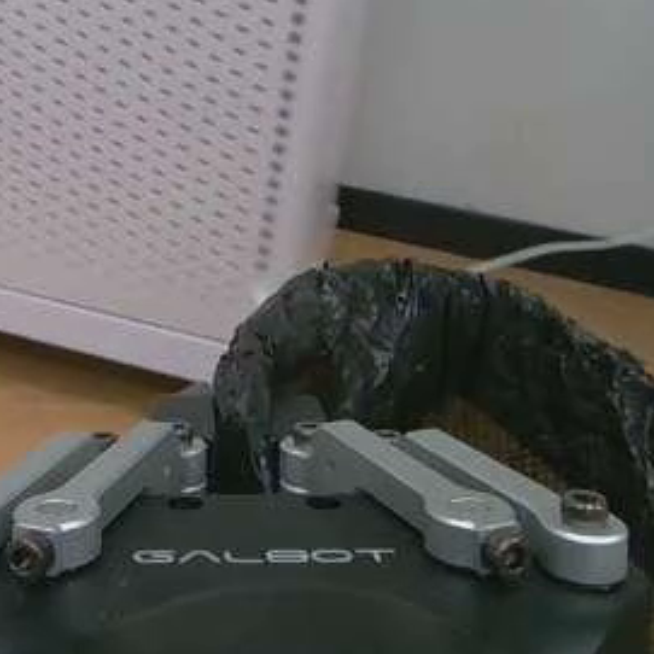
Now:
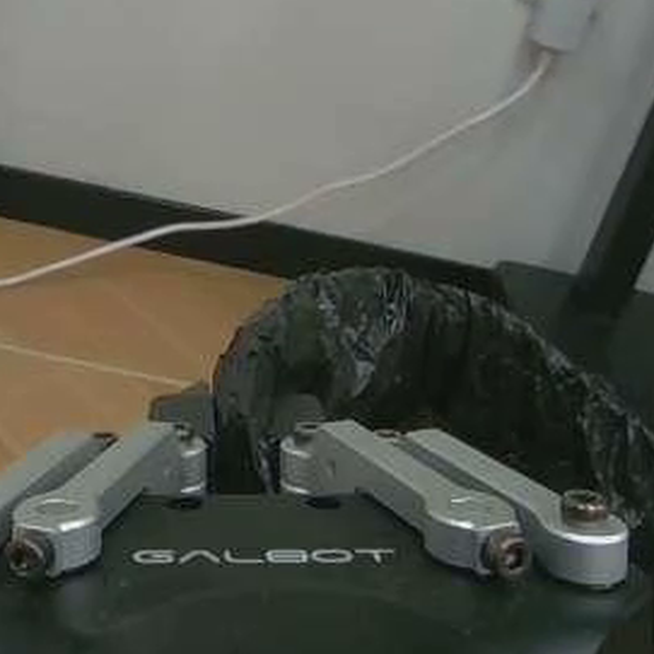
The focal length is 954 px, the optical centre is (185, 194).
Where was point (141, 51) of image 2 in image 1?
[519, 94]
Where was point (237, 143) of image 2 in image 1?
[608, 173]
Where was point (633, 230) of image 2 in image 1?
out of view
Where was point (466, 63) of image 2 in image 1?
out of view
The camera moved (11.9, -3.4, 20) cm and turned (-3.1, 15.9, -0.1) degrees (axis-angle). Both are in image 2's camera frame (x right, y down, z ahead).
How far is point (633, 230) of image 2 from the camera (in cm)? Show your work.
Same point in image 1: out of view, so can't triangulate
Depth by eye ≈ 88.8 cm
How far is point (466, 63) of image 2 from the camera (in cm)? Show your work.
Same point in image 1: out of view, so can't triangulate
Depth by eye ≈ 95.8 cm
